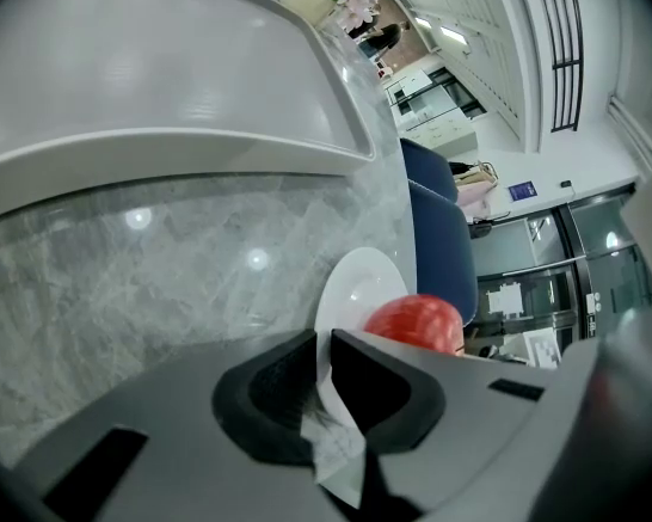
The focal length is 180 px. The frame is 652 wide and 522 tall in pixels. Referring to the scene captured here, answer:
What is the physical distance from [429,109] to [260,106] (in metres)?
5.477

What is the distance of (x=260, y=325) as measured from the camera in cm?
10.7

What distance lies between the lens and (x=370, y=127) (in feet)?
0.846

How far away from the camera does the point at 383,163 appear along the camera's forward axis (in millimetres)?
260

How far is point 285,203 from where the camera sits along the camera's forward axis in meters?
0.116

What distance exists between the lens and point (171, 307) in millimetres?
64

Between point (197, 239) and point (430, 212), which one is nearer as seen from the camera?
point (197, 239)

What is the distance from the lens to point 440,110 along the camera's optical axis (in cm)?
299.0

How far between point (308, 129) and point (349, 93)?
0.095 metres

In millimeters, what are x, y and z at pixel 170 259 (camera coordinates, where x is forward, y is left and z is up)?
(66, 70, -1)

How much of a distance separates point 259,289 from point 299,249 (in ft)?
0.126

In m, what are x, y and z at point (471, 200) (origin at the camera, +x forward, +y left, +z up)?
(2.450, -2.441, 0.969)

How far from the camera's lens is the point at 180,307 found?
2.66 inches

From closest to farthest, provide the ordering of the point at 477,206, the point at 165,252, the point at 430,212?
the point at 165,252
the point at 430,212
the point at 477,206

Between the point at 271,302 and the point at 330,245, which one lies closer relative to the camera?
the point at 271,302

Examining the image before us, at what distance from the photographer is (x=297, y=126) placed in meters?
0.118

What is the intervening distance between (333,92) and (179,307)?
0.248 metres
